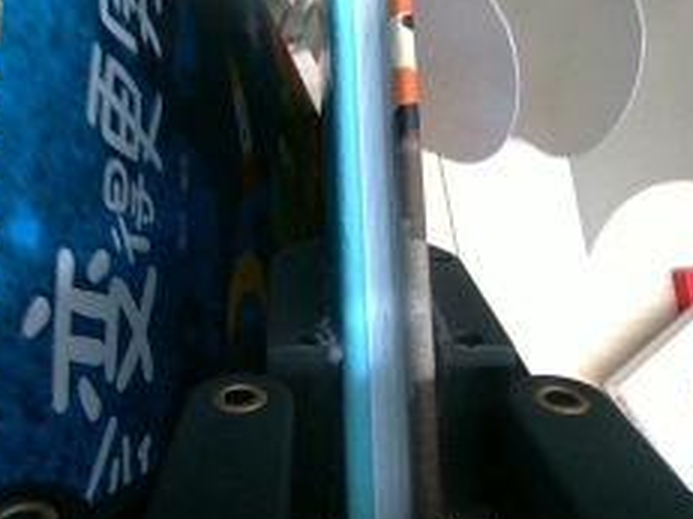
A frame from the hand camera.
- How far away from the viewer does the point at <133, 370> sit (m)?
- 0.115 metres
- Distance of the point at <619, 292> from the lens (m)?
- 0.405 metres
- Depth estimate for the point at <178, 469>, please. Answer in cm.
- 6.2 centimetres
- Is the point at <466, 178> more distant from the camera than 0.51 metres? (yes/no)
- no
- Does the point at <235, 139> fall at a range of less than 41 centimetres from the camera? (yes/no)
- yes
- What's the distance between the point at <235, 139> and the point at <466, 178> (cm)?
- 22.7 centimetres
